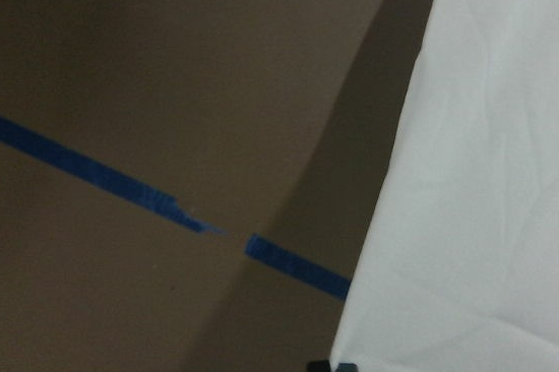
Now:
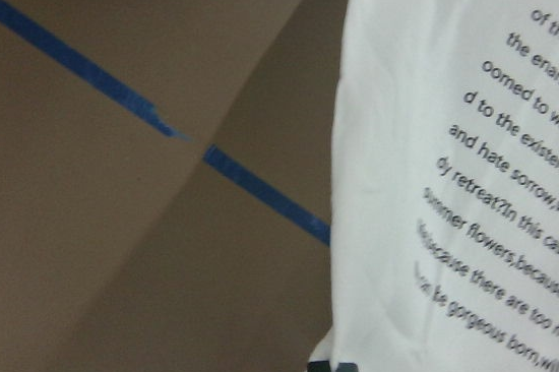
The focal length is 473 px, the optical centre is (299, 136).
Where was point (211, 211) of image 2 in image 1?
[265, 315]
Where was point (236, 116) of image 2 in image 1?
[276, 194]
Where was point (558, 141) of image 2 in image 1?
out of view
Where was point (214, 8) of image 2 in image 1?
[230, 72]
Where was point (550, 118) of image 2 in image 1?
out of view
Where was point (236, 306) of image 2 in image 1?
out of view
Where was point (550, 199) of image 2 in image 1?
out of view
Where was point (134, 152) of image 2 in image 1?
[163, 259]
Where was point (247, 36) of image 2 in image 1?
[273, 96]
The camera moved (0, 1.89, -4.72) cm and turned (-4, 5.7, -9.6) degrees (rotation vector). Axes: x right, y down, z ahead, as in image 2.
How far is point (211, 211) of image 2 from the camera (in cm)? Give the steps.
Match in image 1: (265, 315)
Lens distortion: small
With the camera's turn undone = (265, 315) rotated by (4, -5.7, 9.6) degrees = (192, 269)
Shift in y = 269 - 211 = 58 px
Pixels from centre = 269 - 136 = 133 px
Depth = (focal length * move down - pixels from centre * move ahead) / shift = (473 * 1.89 - 133 * (-4.72)) / 58 = (893.97 - (-627.76)) / 58 = 1521.73 / 58 = 26.2 cm
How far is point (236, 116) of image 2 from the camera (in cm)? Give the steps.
Match in image 1: (276, 194)
Lens distortion: small
With the camera's turn undone = (276, 194) rotated by (4, -5.7, 9.6) degrees = (222, 153)
Shift in y = 153 - 116 = 37 px
Pixels from centre = 153 - 136 = 17 px
Depth = (focal length * move down - pixels from centre * move ahead) / shift = (473 * 1.89 - 17 * (-4.72)) / 37 = (893.97 - (-80.24)) / 37 = 974.21 / 37 = 26.3 cm
